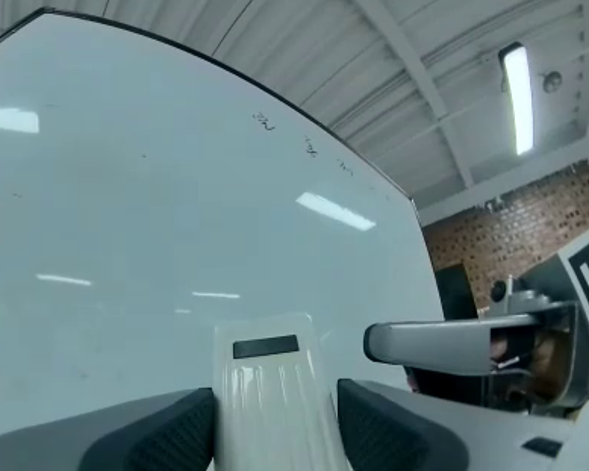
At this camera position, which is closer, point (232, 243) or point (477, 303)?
point (232, 243)

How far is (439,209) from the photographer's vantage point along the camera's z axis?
2.809m

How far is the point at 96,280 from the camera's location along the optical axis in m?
0.141

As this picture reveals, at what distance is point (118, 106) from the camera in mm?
220

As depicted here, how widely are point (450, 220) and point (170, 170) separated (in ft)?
10.627

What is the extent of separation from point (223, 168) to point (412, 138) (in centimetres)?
228.3

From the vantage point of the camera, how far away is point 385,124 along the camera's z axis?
1984mm

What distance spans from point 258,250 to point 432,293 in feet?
2.195

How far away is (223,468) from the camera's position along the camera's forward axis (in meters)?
0.054

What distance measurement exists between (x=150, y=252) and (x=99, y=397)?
12.8 cm

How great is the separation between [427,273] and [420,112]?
1789mm

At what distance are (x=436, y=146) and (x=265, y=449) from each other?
2.737 m

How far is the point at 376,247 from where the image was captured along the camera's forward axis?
1.615ft

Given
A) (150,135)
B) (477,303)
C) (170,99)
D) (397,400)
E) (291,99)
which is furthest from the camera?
(477,303)

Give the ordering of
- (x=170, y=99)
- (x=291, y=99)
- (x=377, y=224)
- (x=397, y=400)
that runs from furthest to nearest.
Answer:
(x=291, y=99) > (x=377, y=224) > (x=170, y=99) > (x=397, y=400)

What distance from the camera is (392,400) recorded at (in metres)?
0.060

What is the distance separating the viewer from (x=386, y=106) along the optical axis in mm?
1832

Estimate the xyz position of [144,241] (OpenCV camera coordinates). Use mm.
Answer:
(-135, 1, 183)

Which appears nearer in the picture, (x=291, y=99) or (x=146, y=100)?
(x=146, y=100)

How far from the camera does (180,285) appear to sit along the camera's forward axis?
0.188 meters

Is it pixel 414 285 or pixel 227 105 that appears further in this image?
pixel 414 285

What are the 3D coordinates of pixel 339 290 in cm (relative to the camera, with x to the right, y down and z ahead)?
(7.1, 8.2, 34.1)

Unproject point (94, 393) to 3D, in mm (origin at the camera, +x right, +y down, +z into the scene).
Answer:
(-146, 109, 104)
